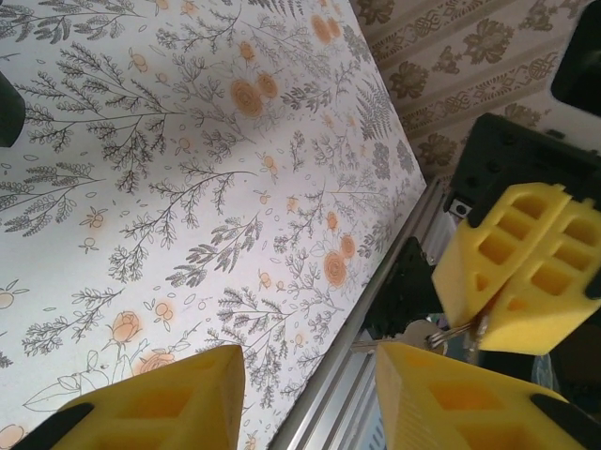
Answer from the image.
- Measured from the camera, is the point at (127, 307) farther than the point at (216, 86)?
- no
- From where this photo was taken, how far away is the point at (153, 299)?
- 9.8in
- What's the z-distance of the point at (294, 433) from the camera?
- 12.2in
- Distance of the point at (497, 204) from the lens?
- 5.4in
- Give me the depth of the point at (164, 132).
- 11.1in
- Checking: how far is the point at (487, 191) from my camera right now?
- 5.6in
